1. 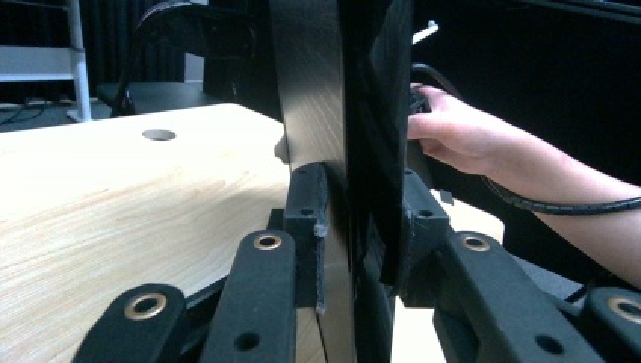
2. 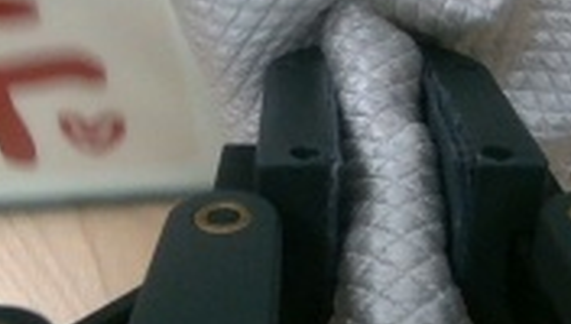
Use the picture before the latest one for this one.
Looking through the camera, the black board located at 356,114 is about 74 millimeters away.
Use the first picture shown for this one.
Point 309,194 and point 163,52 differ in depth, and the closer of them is point 309,194.
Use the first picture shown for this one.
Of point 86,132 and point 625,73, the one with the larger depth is point 625,73.
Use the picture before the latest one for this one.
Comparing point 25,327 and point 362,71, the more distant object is point 25,327.
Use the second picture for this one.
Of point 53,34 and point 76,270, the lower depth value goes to point 53,34.
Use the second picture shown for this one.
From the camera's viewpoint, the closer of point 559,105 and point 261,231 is point 261,231.
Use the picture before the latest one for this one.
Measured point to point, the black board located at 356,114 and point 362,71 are 9 millimeters apart.
